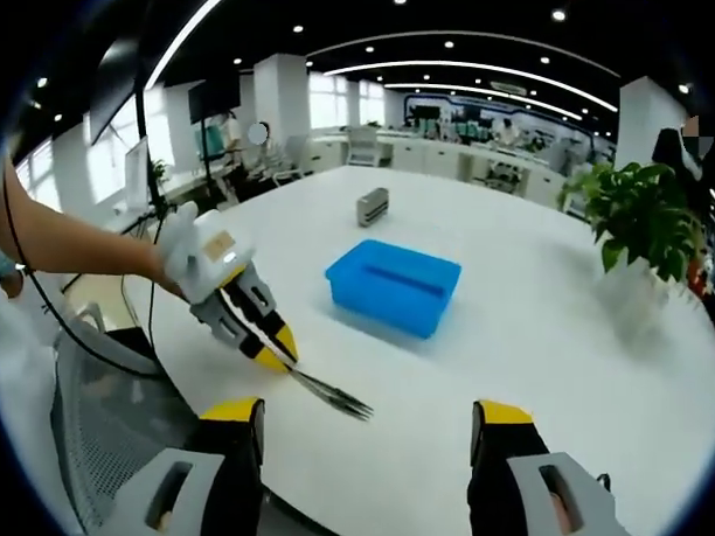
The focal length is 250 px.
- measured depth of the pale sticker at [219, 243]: 0.185 m
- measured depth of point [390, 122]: 5.696 m
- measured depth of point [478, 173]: 3.488 m
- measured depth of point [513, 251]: 0.484 m
